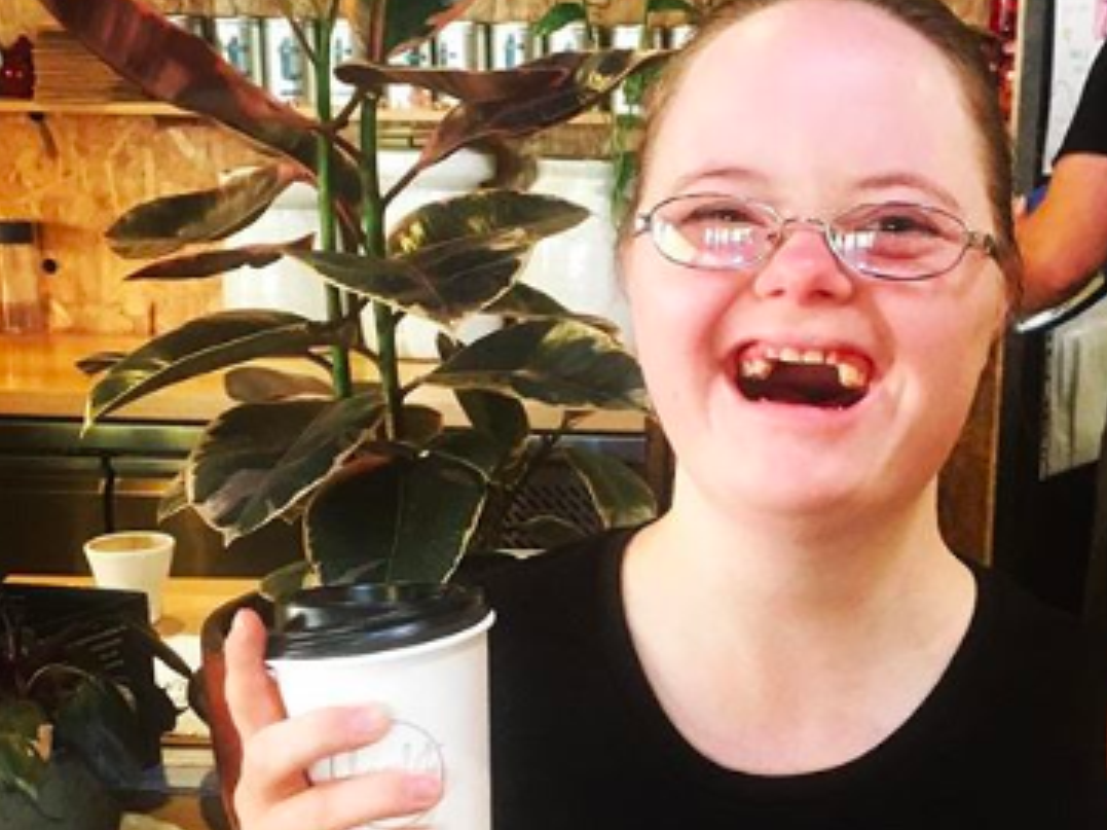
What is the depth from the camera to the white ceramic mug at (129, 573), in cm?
180.1
